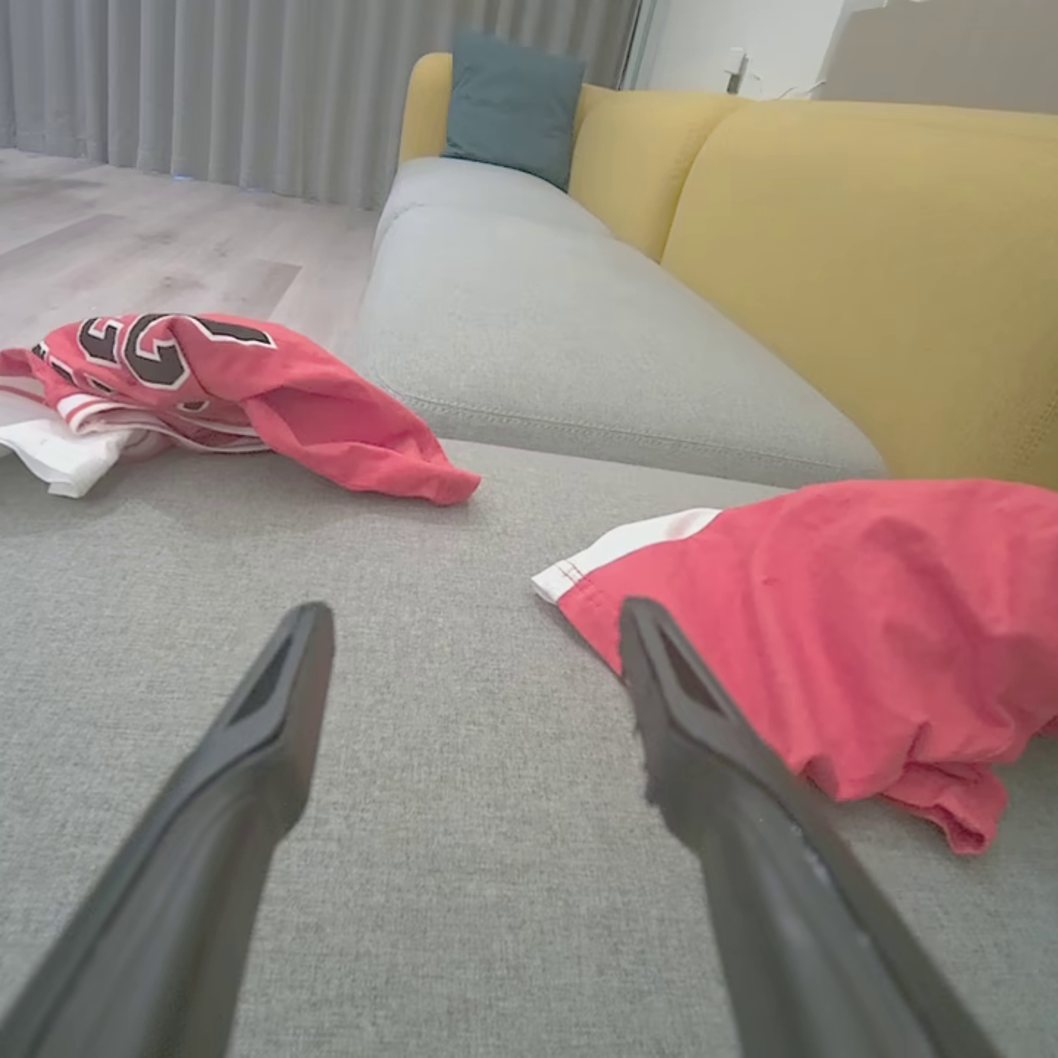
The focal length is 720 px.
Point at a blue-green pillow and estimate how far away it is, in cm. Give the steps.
Location: (513, 93)
Endpoints: (450, 102), (573, 119)
Size in the image = √((573 - 450)² + (119 - 102)²) = 124 px
Physical size ≈ 44.0 cm
Depth = focal length · physical size / size in the image = 720 · 44.0 / 124 = 255.5 cm
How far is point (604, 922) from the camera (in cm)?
20.4
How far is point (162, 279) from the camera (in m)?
1.913
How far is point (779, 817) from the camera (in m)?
0.068
